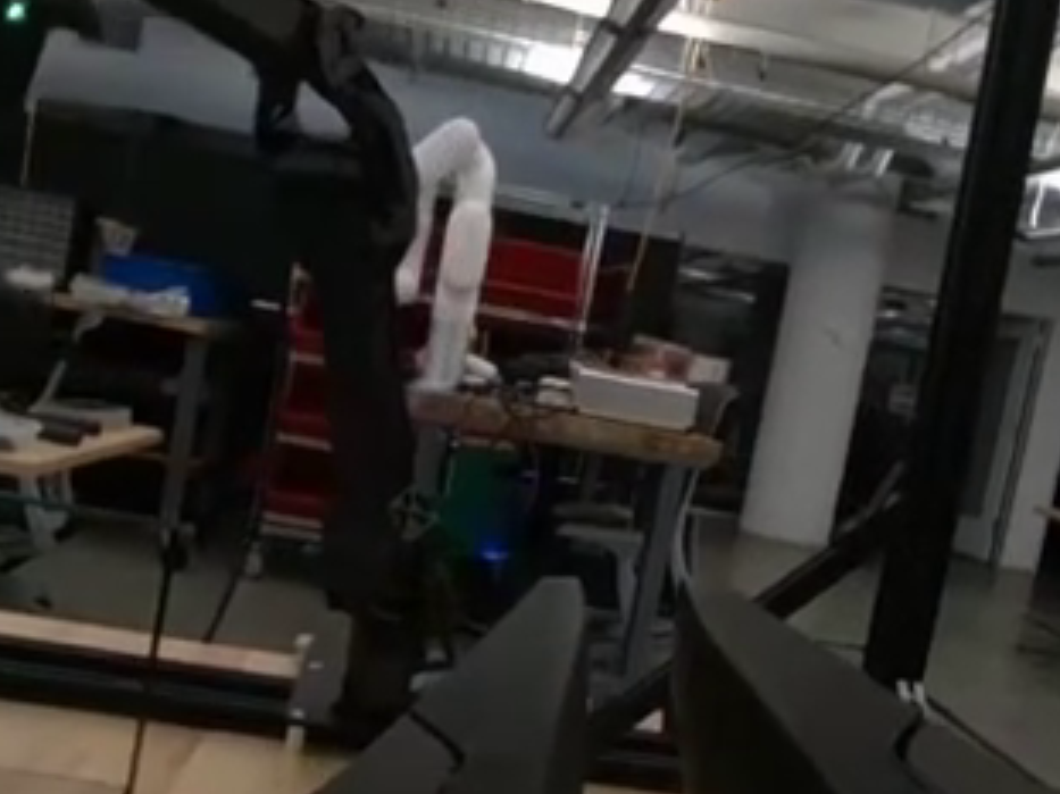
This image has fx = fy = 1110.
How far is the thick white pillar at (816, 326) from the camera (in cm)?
513.5
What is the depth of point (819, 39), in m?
4.64
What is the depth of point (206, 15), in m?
0.51
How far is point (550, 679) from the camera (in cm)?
8.1
